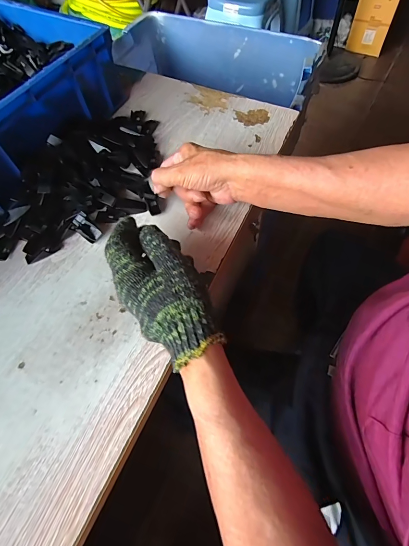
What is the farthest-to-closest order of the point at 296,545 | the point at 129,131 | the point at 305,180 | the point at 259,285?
the point at 259,285, the point at 129,131, the point at 305,180, the point at 296,545

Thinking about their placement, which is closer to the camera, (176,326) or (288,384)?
(176,326)

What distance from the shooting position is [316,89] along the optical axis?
0.758 metres

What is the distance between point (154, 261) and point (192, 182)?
11.0 cm

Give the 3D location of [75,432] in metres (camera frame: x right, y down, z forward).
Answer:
(-0.121, 0.145, 0.337)

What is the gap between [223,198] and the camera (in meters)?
0.378

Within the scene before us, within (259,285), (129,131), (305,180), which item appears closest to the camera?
(305,180)

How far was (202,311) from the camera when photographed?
29.7 cm

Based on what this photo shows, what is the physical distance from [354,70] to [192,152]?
1.925 metres

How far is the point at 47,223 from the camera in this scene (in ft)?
1.414

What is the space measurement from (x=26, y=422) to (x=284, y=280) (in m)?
0.928

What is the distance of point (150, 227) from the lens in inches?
13.10

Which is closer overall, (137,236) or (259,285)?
(137,236)

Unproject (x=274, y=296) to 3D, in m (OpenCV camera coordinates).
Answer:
(0.245, 0.070, 1.140)

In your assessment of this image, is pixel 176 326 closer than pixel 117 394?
Yes

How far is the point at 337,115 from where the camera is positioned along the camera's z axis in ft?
5.089

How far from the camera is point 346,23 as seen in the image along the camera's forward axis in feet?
5.567

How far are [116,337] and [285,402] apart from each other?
10.63 inches

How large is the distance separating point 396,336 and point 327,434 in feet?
0.581

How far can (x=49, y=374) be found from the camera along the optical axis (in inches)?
14.14

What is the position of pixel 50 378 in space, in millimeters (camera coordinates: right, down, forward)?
(-157, 103, 357)

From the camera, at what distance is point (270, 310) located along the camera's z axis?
44.61 inches

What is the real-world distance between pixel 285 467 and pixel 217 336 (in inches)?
4.82
